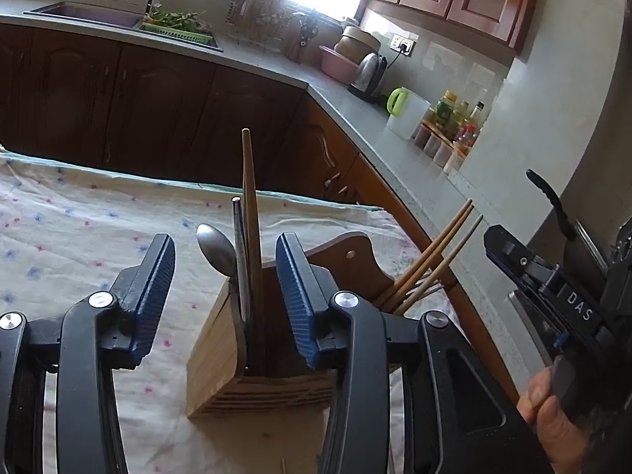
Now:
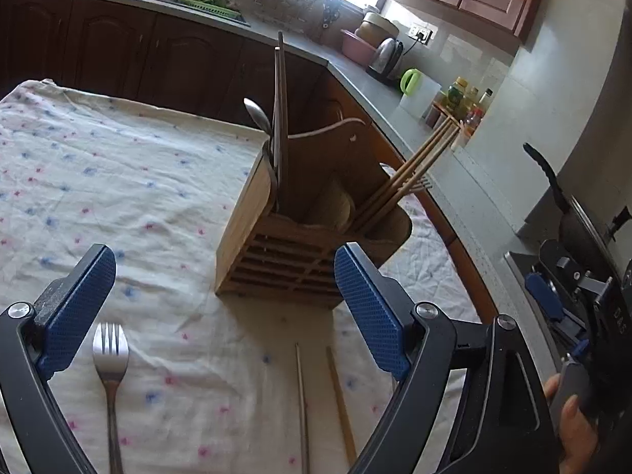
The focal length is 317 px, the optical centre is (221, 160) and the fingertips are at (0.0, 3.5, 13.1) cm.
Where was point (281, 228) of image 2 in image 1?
[255, 386]
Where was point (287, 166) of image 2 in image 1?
[261, 298]
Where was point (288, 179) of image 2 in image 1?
[262, 311]
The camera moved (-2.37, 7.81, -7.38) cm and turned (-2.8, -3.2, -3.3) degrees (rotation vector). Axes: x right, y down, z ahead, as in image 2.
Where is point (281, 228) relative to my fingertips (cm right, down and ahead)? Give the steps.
Match in image 1: (255, 386)
Lens distortion: too large to triangulate
Depth ≈ 23.1 cm
Right of the camera ≈ 4.5 cm
Down from the camera ≈ 5.1 cm
From the fingertips = (right, down, depth) − fingertips = (4.5, 5.1, 23.1) − (0.0, 3.5, 13.1) = (4.5, 1.6, 10.0) cm
Would closing now pinch that exact spot? no
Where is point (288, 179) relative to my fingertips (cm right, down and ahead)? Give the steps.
Match in image 1: (262, 311)
Lens distortion: too large to triangulate
Depth ≈ 27.4 cm
Right of the camera = (x − centre x) × depth / focal length = (288 − 221) × 27.4 / 317 = 5.8 cm
Down from the camera = (y − centre y) × depth / focal length = (179 − 160) × 27.4 / 317 = 1.6 cm
From the fingertips = (right, down, depth) − fingertips = (5.8, 1.6, 27.4) − (0.0, 3.5, 13.1) = (5.8, -1.9, 14.3) cm
Would closing now pinch that exact spot? no
